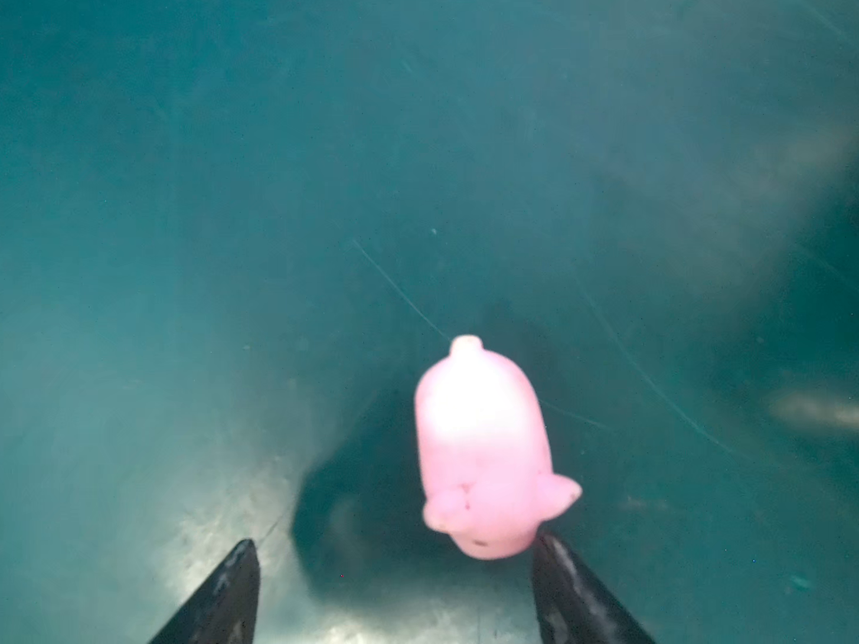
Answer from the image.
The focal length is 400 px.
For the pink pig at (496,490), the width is 3.0cm.
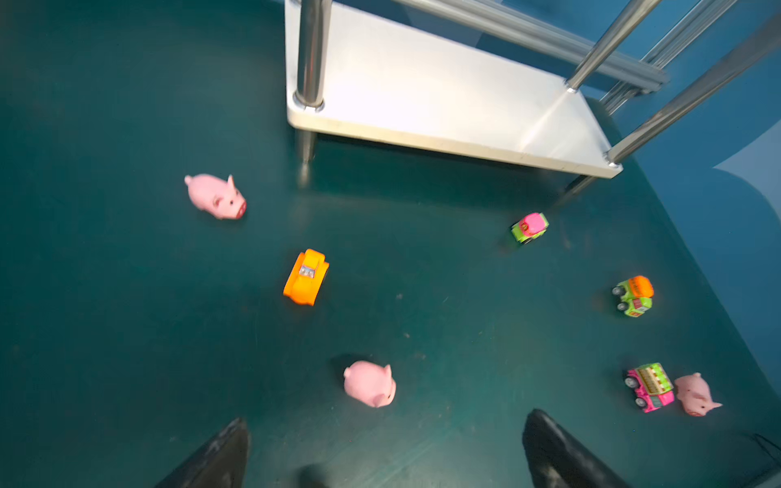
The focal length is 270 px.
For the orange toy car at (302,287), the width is 2.8cm.
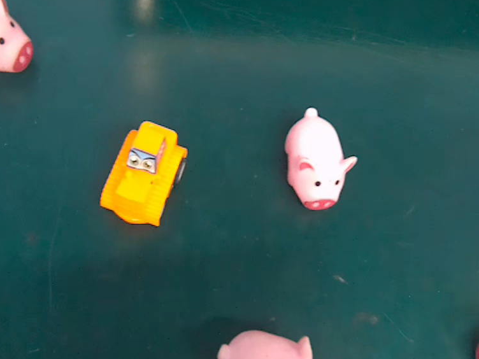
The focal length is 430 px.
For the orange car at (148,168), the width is 2.8cm.
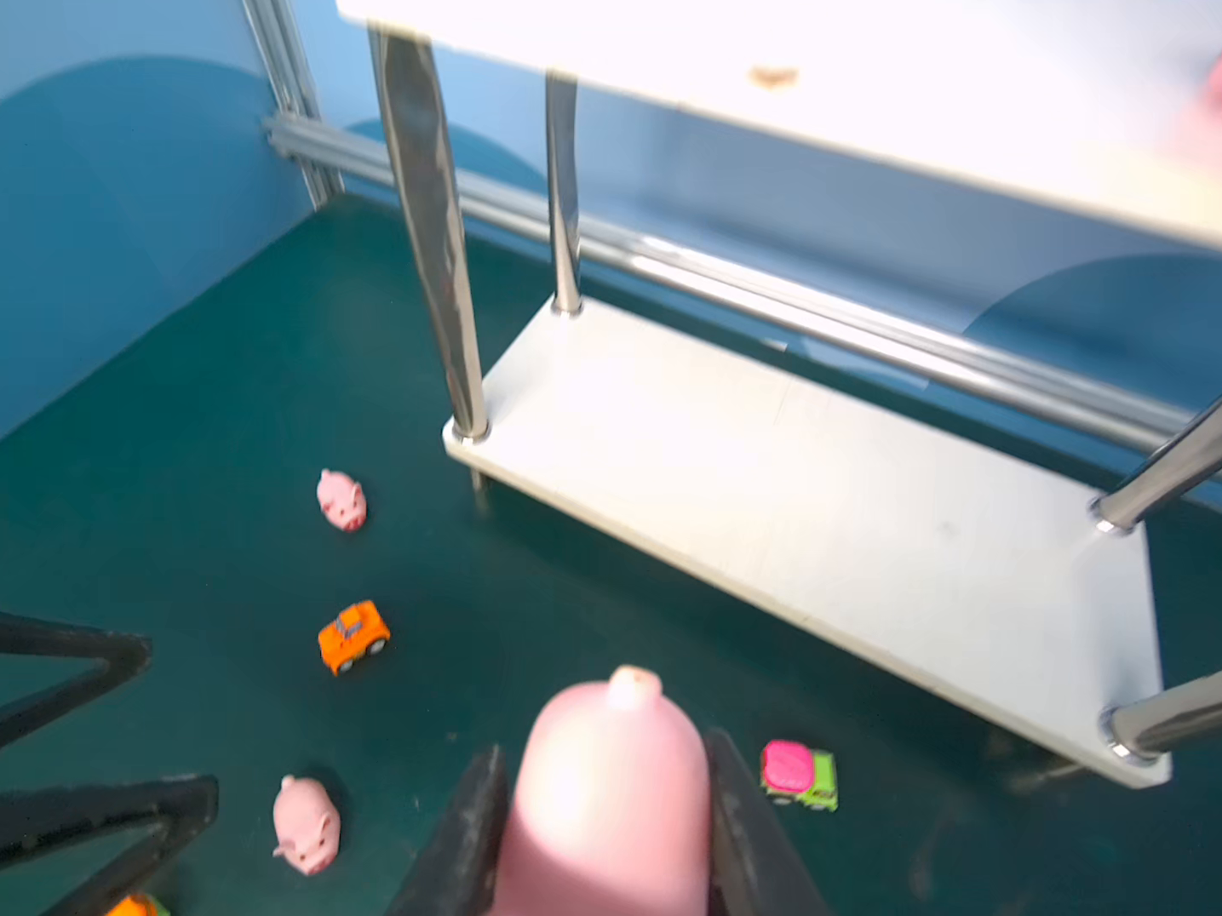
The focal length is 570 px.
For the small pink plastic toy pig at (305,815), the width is 3.6cm.
